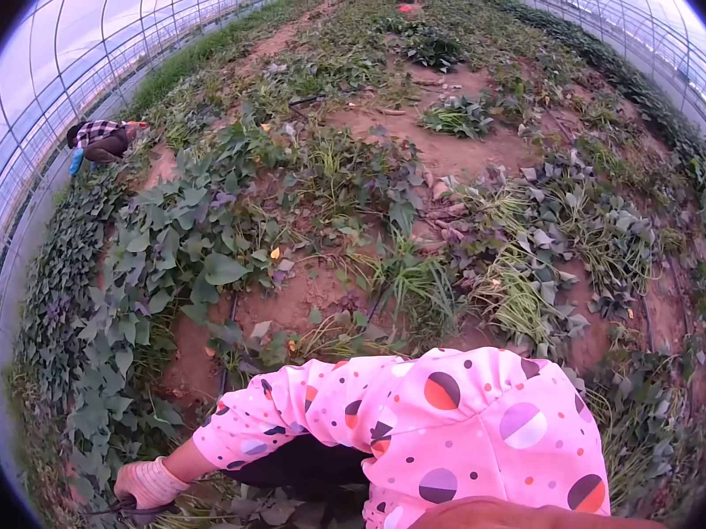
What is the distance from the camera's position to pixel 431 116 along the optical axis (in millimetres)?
1326

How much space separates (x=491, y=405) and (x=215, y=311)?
0.958m

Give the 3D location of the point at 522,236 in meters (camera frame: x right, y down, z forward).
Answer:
(0.662, -0.110, 0.913)

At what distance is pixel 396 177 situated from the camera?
933 millimetres

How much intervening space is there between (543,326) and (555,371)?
782 millimetres

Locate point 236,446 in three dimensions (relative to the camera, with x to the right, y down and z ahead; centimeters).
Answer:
(-14.3, 22.1, 25.4)

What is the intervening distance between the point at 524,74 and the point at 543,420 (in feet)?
8.697

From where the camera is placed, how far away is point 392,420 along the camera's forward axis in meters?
0.177

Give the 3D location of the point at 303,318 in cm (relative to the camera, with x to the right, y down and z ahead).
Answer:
(-16.3, 17.8, 86.7)

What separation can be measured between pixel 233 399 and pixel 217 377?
645 millimetres

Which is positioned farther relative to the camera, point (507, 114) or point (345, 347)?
point (507, 114)

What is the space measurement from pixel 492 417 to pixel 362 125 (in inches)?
58.62

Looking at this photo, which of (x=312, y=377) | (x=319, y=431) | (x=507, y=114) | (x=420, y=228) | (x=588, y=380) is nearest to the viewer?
(x=319, y=431)

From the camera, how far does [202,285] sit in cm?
75.5

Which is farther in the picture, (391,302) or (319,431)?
(391,302)

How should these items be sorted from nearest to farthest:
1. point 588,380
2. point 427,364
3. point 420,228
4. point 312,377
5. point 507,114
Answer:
point 427,364
point 312,377
point 588,380
point 420,228
point 507,114

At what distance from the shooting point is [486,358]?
16.1 cm

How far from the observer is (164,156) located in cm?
166.8

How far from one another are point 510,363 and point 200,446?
35.0 centimetres

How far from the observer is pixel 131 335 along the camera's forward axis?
55.7 cm

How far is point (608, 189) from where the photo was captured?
0.851m

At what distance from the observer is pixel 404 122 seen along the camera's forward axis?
142.4 cm
